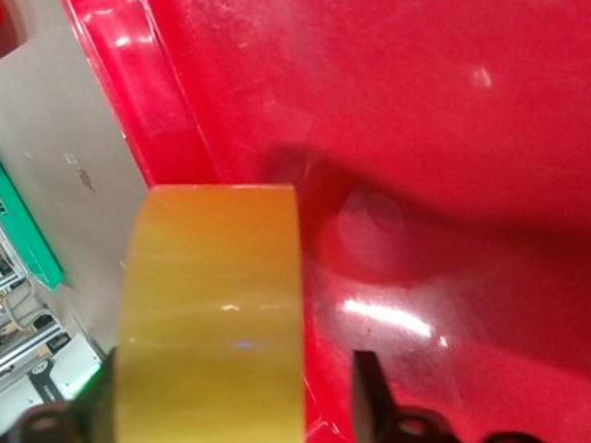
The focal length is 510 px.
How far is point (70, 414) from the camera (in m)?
0.118
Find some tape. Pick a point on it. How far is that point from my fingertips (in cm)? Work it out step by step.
Where the fingertips would meet: pixel (246, 373), depth ≈ 16.4 cm
Tape: pixel (211, 344), depth ≈ 12.7 cm
Ahead = object depth - fingertip depth = 12.7 - 16.4 = -3.7 cm
Right of the fingertips ≈ -0.6 cm
Down from the fingertips ≈ -2.1 cm
Straight-line distance = √(ahead² + right² + down²) = √((-3.7)² + (-0.6)² + (-2.1)²) = 4.3 cm
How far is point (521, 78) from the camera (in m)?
0.120
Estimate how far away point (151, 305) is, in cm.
13.1
